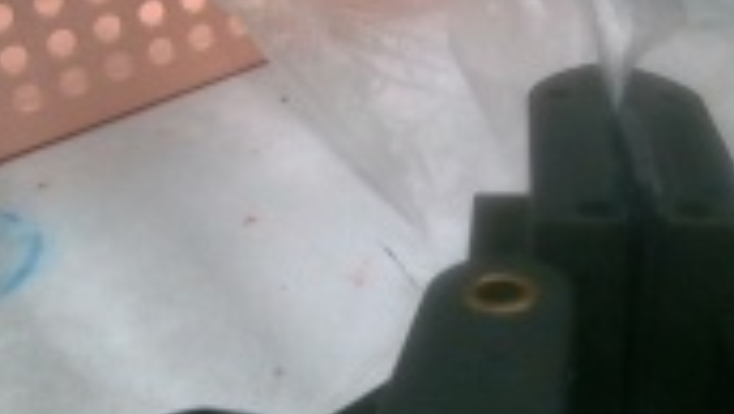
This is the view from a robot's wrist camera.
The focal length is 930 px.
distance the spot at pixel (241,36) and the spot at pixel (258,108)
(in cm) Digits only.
2.8
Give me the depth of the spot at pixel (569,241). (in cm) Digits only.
8.0
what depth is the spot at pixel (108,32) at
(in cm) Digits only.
32.0
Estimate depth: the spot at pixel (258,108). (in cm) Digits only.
34.1
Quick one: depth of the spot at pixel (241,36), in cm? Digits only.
34.4
